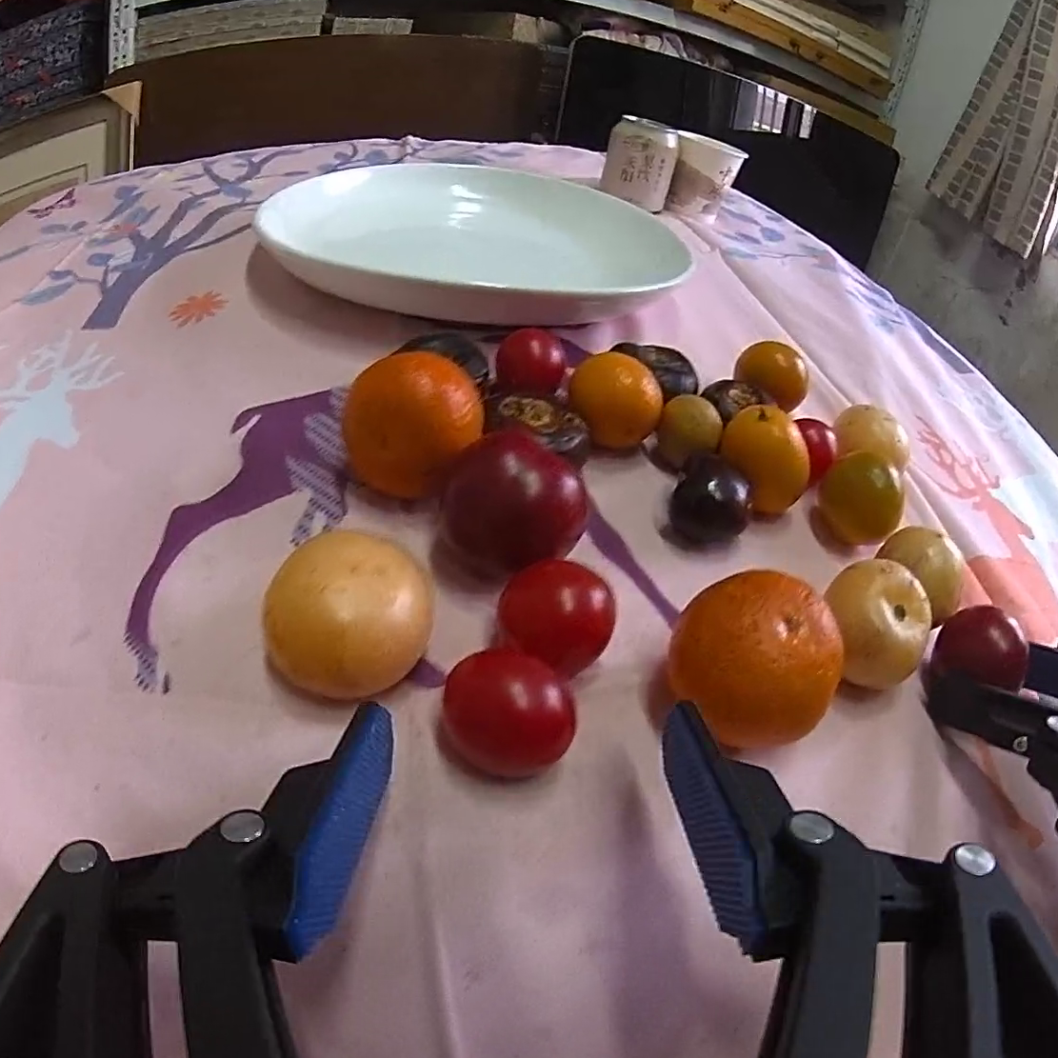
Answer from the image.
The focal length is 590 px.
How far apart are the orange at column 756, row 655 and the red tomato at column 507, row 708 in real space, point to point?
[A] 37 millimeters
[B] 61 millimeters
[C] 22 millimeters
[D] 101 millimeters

B

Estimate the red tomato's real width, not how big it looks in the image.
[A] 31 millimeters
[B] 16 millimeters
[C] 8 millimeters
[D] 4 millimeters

A

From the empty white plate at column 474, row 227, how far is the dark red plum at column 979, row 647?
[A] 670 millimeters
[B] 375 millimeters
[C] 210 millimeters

B

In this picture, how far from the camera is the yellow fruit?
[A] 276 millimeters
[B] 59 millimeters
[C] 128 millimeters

C

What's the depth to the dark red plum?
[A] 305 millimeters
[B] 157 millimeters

B

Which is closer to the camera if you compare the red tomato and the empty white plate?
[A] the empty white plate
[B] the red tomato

B

